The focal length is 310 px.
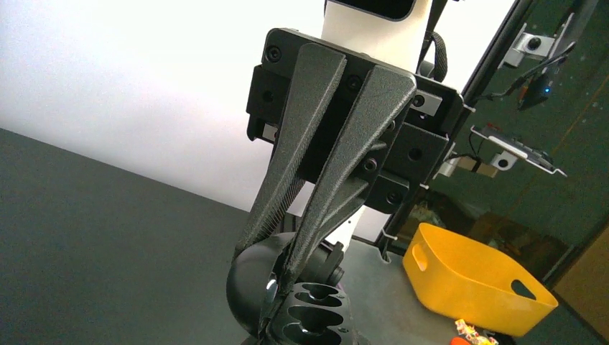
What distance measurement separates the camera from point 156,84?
26.71 inches

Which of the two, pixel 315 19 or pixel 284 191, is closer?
pixel 284 191

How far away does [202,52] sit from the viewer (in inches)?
25.88

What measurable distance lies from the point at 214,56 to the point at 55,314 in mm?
521

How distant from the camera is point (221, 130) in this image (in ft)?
2.365

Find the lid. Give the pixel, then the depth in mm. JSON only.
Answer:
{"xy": [248, 284], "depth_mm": 86}

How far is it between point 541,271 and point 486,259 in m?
3.199

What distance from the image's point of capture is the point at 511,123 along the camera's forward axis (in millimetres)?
2610

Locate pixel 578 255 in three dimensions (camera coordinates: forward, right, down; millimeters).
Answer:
(3086, 2711, 803)

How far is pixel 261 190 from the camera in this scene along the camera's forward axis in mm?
111

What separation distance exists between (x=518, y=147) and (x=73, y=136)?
0.973m

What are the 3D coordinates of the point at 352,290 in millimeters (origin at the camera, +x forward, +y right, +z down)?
(641, 93, 236)

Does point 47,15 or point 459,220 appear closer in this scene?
point 47,15

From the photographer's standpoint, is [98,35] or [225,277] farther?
[98,35]

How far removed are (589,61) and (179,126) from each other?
3103 millimetres

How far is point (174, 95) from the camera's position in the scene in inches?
27.13

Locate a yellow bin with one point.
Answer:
(474, 276)

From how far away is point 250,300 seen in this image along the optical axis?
0.085m

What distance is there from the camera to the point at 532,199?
114.76 inches
